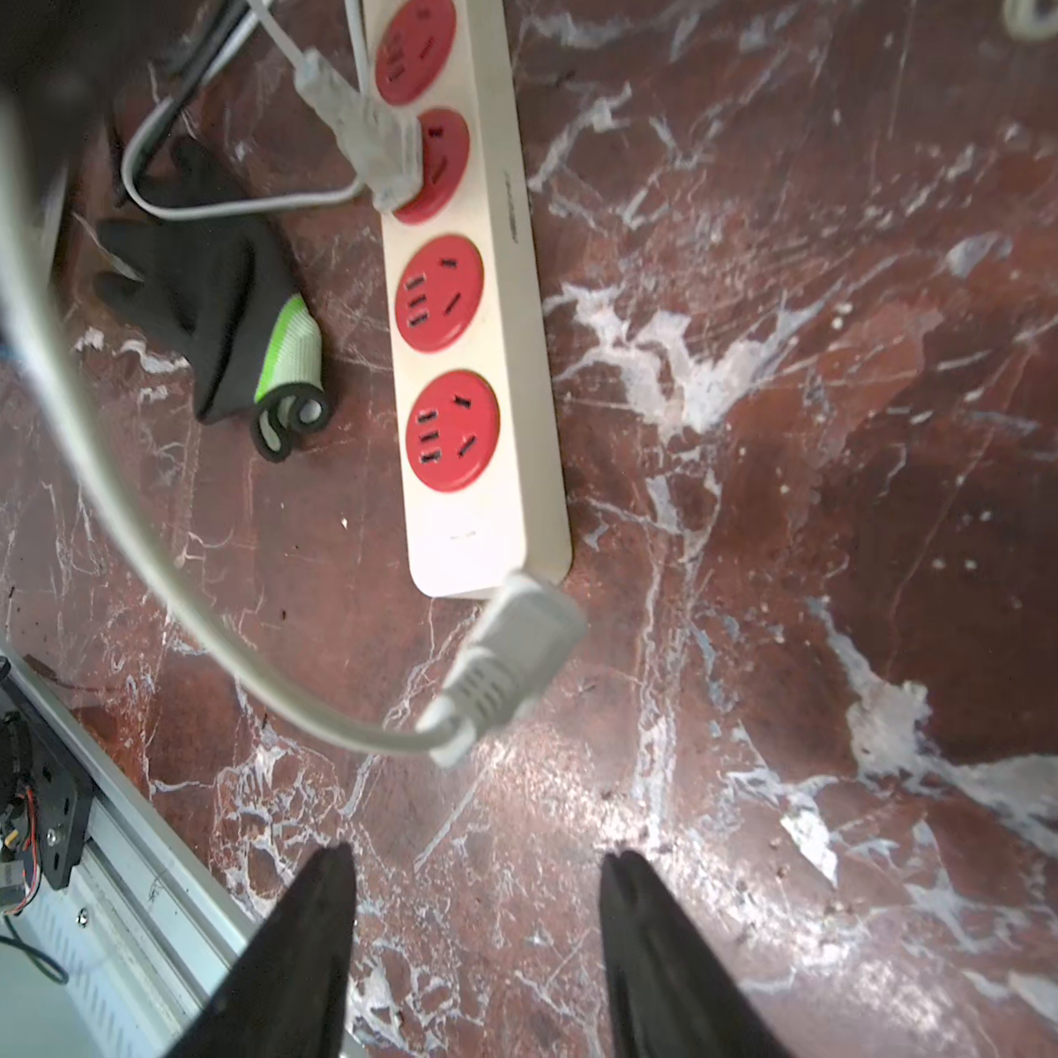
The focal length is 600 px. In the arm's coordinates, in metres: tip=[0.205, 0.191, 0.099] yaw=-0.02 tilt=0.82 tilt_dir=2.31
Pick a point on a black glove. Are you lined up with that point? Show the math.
Black glove: pixel (233, 302)
Spot straight below the gripper: (673, 749)
Gap right in the picture ≈ -0.203 m
Gap up in the picture ≈ 0.173 m
Picture right, in the arm's axes = (cos(yaw), sin(yaw)) = (cos(-0.02), sin(-0.02)) = (1.000, -0.020)
Picture up, in the arm's axes = (-sin(yaw), cos(yaw)) = (0.020, 1.000)
Move = gap right * picture right + gap up * picture up = -0.203 * (1.000, -0.020) + 0.173 * (0.020, 1.000) = (-0.200, 0.177) m
Target = tip + move = (0.205, 0.191) + (-0.200, 0.177) = (0.005, 0.368) m
Distance to move = sqrt((-0.200)^2 + 0.177^2) = 0.267 m
Lined up (within 0.02 m)? 0.267 >= 0.02, so no
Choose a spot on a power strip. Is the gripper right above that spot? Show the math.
Power strip: pixel (470, 320)
Spot straight below the gripper: (673, 749)
Gap right in the picture ≈ -0.051 m
Gap up in the picture ≈ 0.122 m
Picture right, in the arm's axes = (cos(yaw), sin(yaw)) = (cos(-0.02), sin(-0.02)) = (1.000, -0.020)
Picture up, in the arm's axes = (-sin(yaw), cos(yaw)) = (0.020, 1.000)
Move = gap right * picture right + gap up * picture up = -0.051 * (1.000, -0.020) + 0.122 * (0.020, 1.000) = (-0.049, 0.123) m
Target = tip + move = (0.205, 0.191) + (-0.049, 0.123) = (0.156, 0.314) m
Distance to move = sqrt((-0.049)^2 + 0.123^2) = 0.132 m
Lined up (within 0.02 m)? 0.132 >= 0.02, so no
